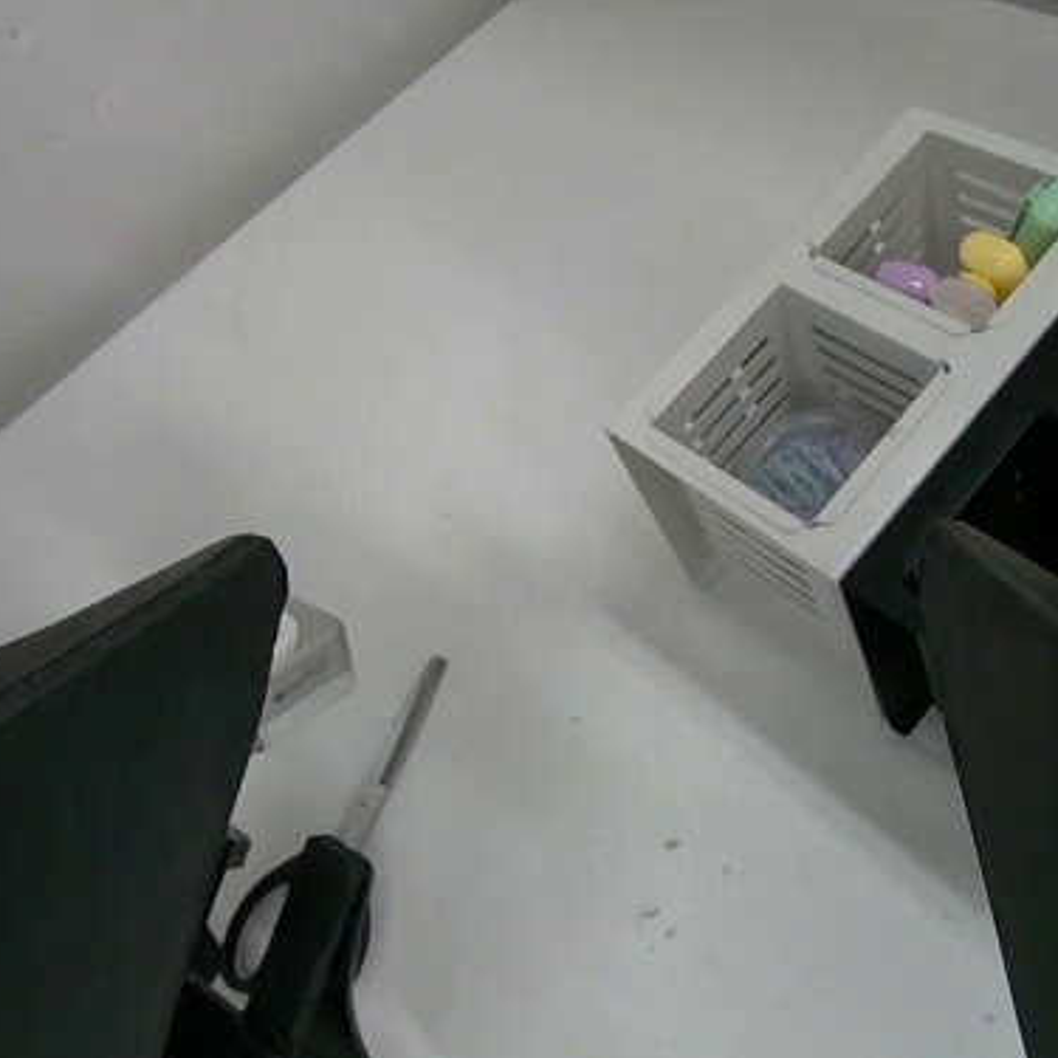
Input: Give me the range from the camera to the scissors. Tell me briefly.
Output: That's 17 inches.
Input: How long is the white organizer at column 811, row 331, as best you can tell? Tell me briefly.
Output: Roughly 9 inches.
